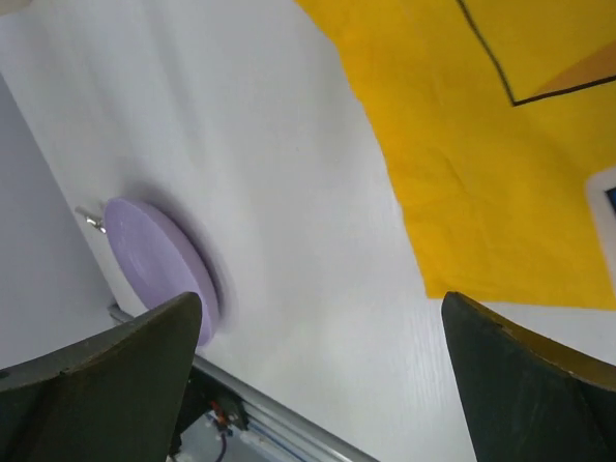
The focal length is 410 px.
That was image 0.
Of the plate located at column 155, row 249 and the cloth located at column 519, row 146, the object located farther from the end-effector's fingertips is the plate.
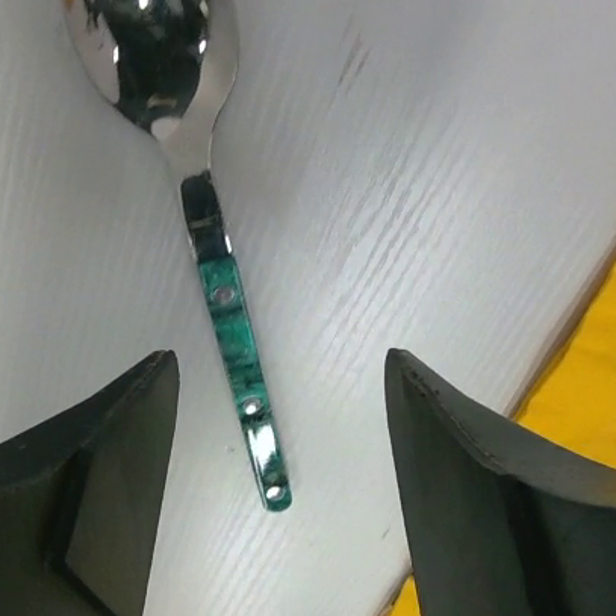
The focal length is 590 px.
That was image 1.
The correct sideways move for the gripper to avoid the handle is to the right.
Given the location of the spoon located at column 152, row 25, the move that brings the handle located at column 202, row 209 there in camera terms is 0.8 cm to the left, 4.0 cm up and 3.3 cm back.
